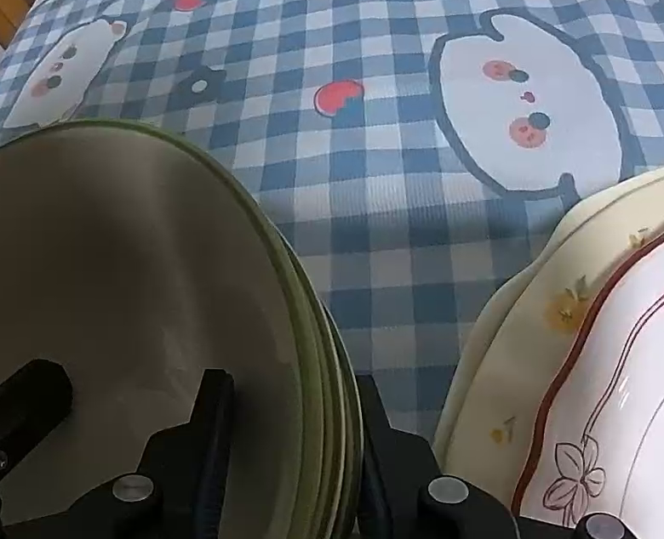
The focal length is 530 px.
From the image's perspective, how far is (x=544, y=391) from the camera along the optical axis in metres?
0.114

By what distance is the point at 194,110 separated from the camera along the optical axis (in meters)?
0.241

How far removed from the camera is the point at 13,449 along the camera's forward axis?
0.339 feet

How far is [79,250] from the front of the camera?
4.72 inches

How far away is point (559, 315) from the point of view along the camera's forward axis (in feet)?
0.404

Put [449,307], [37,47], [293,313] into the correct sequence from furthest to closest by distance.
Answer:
[37,47] > [449,307] > [293,313]

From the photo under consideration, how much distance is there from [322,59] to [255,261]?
0.186 metres

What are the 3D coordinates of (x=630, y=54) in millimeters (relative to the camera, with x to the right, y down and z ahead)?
(142, -98, 202)

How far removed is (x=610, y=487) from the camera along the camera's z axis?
106mm

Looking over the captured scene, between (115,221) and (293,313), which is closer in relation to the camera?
(293,313)

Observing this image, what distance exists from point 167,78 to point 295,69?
7.3cm

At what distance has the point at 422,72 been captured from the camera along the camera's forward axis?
8.68 inches

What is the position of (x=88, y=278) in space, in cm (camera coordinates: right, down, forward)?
(-6.2, 0.3, 12.5)

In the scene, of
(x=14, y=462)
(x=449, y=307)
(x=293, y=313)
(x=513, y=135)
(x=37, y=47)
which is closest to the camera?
(x=293, y=313)

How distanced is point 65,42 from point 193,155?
0.973ft

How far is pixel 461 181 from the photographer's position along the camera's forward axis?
193 mm

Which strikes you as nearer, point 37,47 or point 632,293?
point 632,293

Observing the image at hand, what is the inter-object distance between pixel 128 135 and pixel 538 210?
144mm

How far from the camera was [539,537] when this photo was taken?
0.234 feet

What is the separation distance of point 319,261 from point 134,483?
0.125 metres

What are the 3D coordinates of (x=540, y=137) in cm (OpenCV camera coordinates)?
(8.4, -5.2, 19.4)

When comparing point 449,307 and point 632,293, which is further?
point 449,307
